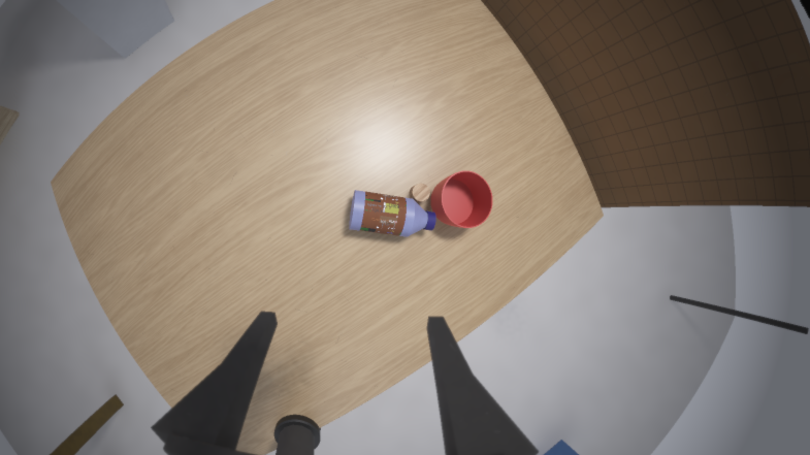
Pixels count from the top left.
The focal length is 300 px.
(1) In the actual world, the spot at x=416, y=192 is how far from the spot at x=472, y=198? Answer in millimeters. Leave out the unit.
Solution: 111
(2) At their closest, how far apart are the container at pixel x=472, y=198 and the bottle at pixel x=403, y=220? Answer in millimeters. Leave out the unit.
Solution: 6
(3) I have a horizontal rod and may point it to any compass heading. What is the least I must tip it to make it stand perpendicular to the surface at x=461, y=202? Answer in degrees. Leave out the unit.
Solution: 90
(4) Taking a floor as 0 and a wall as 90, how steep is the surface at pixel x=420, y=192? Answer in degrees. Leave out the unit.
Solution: 1
